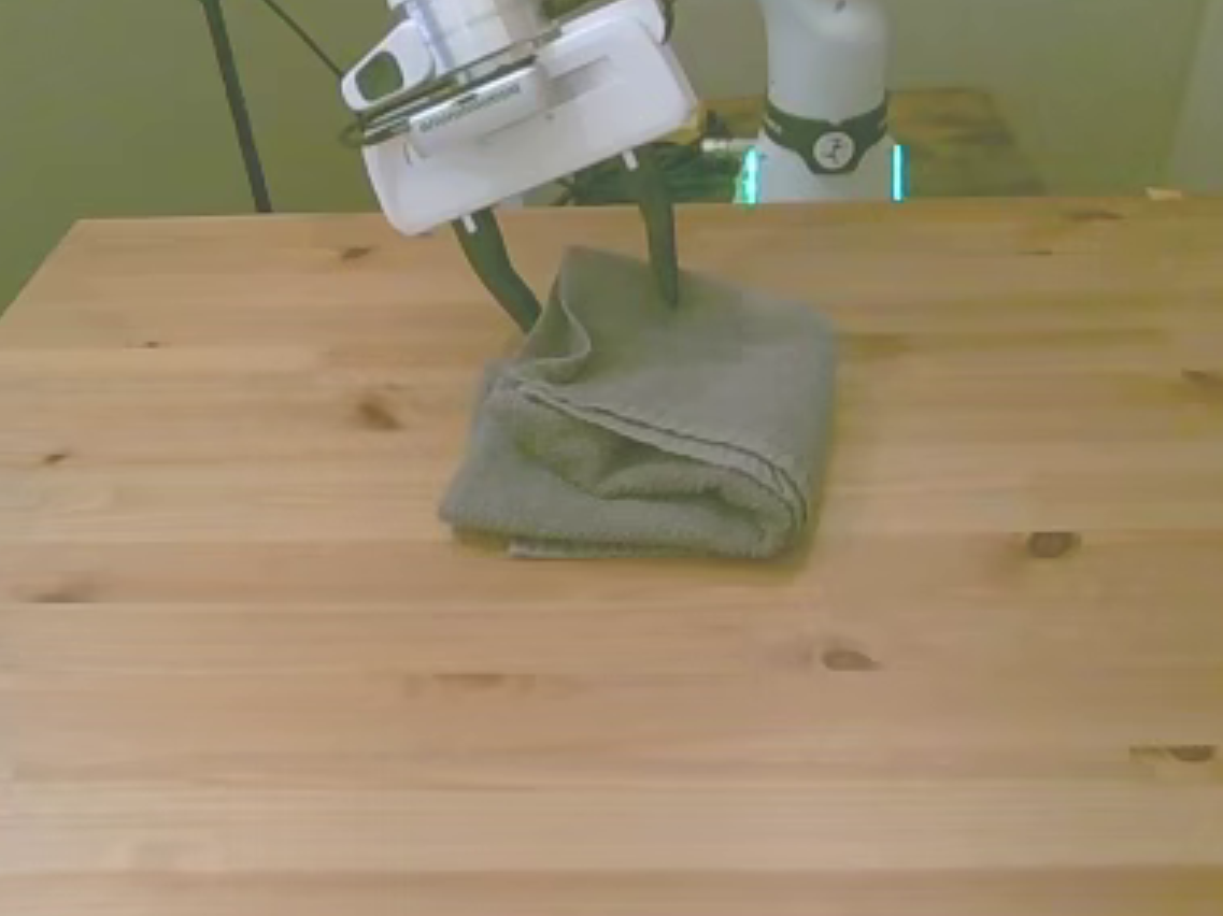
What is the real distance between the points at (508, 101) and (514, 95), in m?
0.006
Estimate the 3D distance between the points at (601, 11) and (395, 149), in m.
0.15
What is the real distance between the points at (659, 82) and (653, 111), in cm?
1.7
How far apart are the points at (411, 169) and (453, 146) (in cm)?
3.1
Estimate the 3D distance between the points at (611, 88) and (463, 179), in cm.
10.6
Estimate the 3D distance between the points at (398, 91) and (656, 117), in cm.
14.9
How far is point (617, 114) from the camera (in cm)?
72.5
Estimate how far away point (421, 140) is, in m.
0.76
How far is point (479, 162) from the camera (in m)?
0.75
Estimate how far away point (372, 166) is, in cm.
75.9
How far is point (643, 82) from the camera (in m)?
0.72
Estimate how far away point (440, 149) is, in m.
0.75
